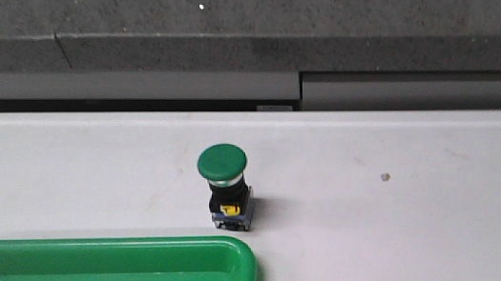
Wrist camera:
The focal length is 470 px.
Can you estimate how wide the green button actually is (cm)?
3.7 cm
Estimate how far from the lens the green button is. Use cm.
35.7 cm
